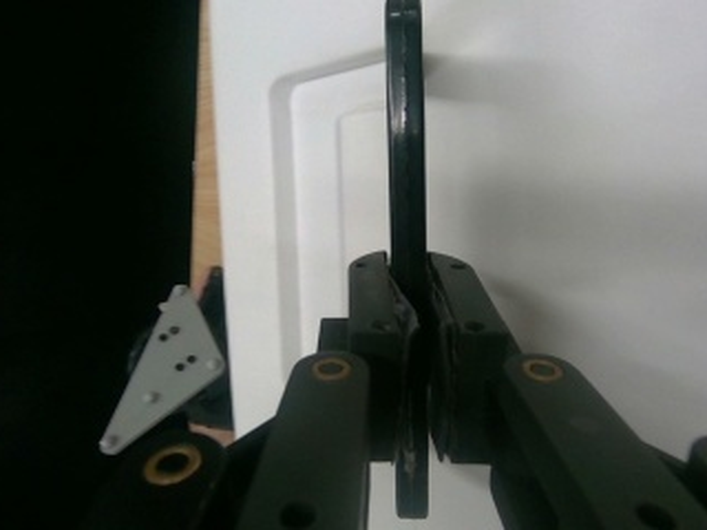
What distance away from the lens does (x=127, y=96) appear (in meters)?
0.937

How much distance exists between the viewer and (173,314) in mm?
275

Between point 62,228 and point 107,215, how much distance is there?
0.263ft

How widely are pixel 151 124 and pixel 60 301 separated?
39.1cm

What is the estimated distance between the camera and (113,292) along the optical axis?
99.9 centimetres

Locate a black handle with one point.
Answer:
(405, 155)

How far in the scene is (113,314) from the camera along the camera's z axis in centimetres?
100.9

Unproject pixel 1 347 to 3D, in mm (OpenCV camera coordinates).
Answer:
(-660, 155, 910)

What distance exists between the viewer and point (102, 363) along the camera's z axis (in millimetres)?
1016

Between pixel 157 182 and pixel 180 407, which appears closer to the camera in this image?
pixel 180 407

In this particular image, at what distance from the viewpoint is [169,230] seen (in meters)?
1.033

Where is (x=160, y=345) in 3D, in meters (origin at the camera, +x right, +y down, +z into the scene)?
(-0.106, 0.044, 0.265)

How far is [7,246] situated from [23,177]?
0.128m

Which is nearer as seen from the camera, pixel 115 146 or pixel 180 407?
pixel 180 407

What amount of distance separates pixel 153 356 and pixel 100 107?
829 millimetres

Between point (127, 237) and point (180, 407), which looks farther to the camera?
point (127, 237)

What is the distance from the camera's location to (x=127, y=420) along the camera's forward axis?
247 millimetres

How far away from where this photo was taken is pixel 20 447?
3.144 feet
